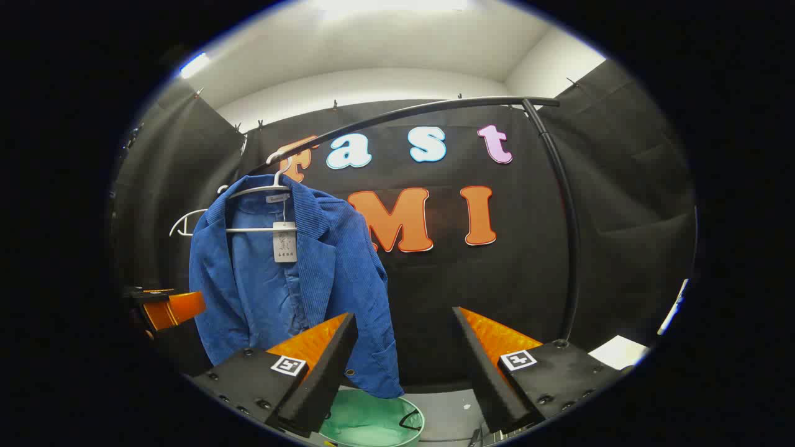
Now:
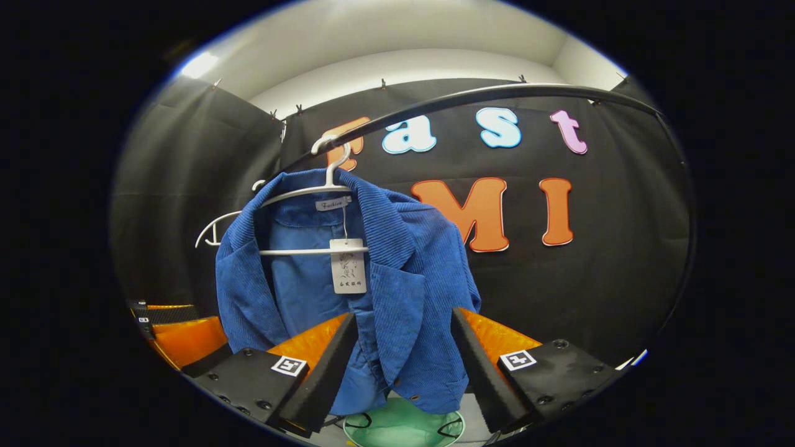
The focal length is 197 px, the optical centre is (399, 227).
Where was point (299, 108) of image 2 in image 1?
[260, 123]
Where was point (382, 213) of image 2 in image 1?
[307, 202]
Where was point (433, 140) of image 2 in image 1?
[369, 157]
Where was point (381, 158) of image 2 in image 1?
[324, 173]
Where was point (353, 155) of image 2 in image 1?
[301, 169]
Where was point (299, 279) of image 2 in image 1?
[250, 251]
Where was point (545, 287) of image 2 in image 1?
[474, 281]
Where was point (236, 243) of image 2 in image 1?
[211, 219]
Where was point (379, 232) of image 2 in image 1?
[304, 214]
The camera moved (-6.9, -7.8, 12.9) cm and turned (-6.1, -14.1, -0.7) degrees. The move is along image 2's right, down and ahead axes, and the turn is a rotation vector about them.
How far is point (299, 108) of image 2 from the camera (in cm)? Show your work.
In image 1: (260, 123)
Lens distortion: too large to triangulate
Depth ≈ 84.8 cm
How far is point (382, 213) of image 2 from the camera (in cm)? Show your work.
In image 1: (307, 202)
Lens distortion: too large to triangulate
Depth ≈ 25.9 cm
